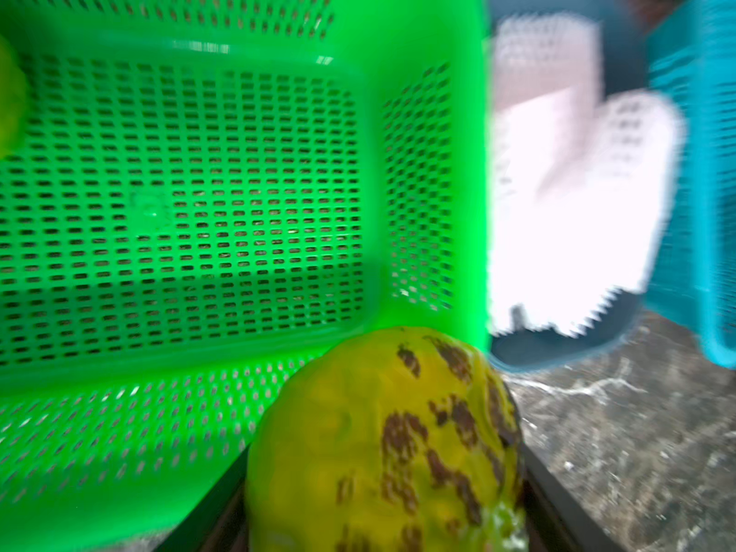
So how far away from us is the surface at (x=157, y=65) in this picture in millimeters?
around 198mm
Please give distance of the surface at (x=157, y=65) from the surface at (x=533, y=49). Use millimeters.
around 247mm
depth of the surface at (x=225, y=187)
Use millimeters.
around 216mm
How far off is the surface at (x=138, y=488) from whoever took this picture in millimeters?
around 147mm
How far from the surface at (x=514, y=487) is the surface at (x=88, y=214) in millimeters?
around 256mm
Of the surface at (x=533, y=49) and the surface at (x=470, y=268), which has the smaller depth?
the surface at (x=470, y=268)
Report the point-to-point distance between the surface at (x=470, y=268) and the surface at (x=225, y=187). Use millimeters.
around 169mm
What is the depth value of the surface at (x=88, y=214) in millimeters?
around 200mm
